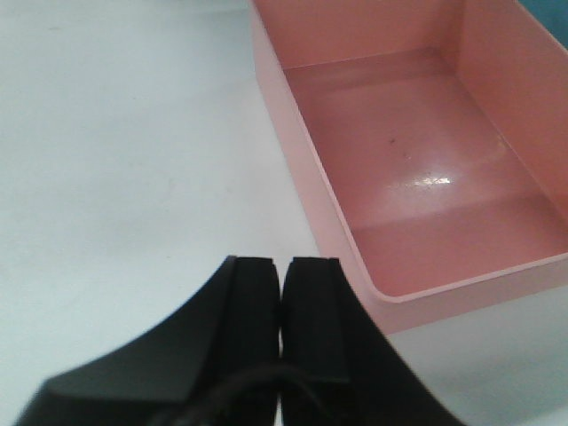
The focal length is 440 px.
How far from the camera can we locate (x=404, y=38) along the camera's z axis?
0.49m

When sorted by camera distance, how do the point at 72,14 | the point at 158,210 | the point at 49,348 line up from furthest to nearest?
the point at 72,14
the point at 158,210
the point at 49,348

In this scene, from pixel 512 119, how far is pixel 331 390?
42.8 centimetres

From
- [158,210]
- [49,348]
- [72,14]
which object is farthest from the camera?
[72,14]

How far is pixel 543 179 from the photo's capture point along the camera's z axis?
1.307 feet

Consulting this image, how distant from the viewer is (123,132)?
0.43 meters

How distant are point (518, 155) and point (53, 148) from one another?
1.445ft

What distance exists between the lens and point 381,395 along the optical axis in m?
0.07

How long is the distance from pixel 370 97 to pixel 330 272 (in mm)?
393

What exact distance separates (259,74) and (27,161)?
0.23 metres

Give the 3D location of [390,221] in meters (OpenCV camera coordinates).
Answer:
(0.100, 0.024, 0.377)

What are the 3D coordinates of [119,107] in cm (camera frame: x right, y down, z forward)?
(-15.7, -8.7, 44.6)

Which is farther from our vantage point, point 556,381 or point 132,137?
point 132,137

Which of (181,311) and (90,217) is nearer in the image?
(181,311)

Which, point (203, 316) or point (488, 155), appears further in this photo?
point (488, 155)

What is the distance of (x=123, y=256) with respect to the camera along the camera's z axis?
0.36m

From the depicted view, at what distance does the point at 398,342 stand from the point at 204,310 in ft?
0.90

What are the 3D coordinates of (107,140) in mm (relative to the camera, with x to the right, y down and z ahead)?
(-160, -51, 423)

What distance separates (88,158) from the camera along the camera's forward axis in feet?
1.35

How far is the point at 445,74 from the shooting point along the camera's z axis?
0.48 metres

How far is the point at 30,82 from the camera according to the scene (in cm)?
46.1

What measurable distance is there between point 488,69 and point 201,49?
1.007 feet

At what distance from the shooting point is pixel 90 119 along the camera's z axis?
43.6 cm
